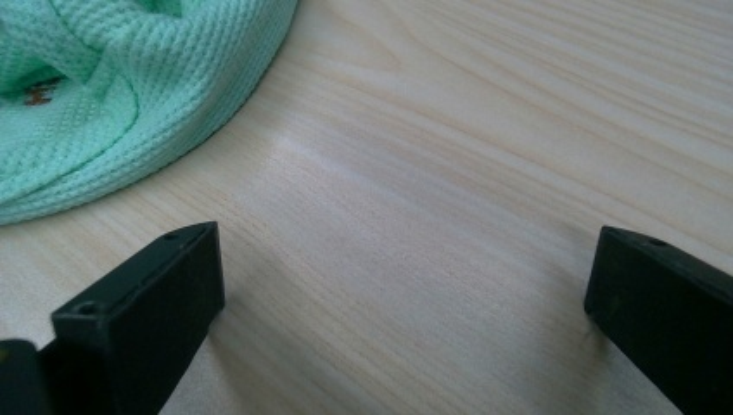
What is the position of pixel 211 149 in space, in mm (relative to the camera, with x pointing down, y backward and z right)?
(-18, -119, -49)

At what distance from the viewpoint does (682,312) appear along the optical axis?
6.2 cm

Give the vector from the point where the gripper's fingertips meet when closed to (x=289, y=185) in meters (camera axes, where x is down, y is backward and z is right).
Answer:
(-0.013, -0.001, -0.032)

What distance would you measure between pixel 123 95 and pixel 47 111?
0.027 metres

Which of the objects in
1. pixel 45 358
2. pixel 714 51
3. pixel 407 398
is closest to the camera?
pixel 45 358

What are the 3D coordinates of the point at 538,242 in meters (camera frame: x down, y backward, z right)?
(0.010, -0.105, 0.049)

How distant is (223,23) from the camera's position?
0.113 meters

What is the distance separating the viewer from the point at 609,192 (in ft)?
0.369

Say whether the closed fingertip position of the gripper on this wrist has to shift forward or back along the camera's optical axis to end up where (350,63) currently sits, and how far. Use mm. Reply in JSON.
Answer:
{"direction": "forward", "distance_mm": 24}

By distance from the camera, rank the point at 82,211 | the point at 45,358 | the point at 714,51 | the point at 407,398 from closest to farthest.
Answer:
the point at 45,358
the point at 407,398
the point at 82,211
the point at 714,51

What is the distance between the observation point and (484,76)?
0.438 feet

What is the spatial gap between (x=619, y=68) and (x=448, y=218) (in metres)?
0.091

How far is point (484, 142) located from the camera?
0.121 meters

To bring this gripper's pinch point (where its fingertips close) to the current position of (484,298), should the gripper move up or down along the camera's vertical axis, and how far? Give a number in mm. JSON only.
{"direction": "down", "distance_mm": 17}

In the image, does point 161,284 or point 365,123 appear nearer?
point 161,284

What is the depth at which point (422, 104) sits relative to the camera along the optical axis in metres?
0.127

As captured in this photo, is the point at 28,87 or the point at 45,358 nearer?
the point at 45,358

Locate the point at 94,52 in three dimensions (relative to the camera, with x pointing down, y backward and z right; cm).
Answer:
(-4.6, -11.2, -8.1)

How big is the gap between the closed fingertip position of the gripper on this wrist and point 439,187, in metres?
0.018

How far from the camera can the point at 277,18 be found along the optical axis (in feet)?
0.439

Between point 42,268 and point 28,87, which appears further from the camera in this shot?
point 28,87

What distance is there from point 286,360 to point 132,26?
0.101 meters

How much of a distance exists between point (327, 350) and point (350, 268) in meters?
0.021

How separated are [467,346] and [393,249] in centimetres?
3.1

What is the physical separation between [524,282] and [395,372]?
0.042 metres

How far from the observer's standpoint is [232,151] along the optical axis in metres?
0.119

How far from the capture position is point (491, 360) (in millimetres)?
92
